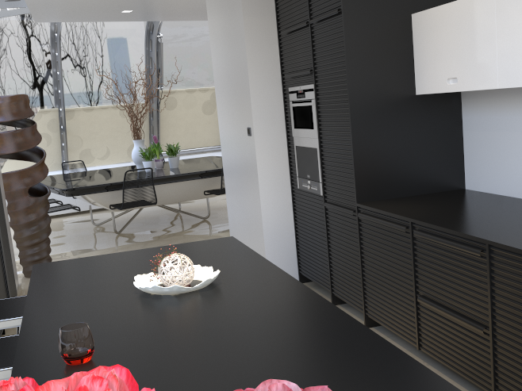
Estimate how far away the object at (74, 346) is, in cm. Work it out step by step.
Edges: (75, 322), (75, 365)
Physical size ≈ 12.3 cm
Size in pixels = 365 − 322 = 43 px
Focal length ≈ 700 px
Depth = focal length × physical size / size in pixels = 700 × 12.3 / 43 = 200.2 cm
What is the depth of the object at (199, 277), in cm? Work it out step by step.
Edges: (134, 285), (220, 271)
Physical size ≈ 34.7 cm
Size in pixels = √((220 − 134)² + (285 − 271)²) = 87 px
Depth = focal length × physical size / size in pixels = 700 × 34.7 / 87 = 279.2 cm
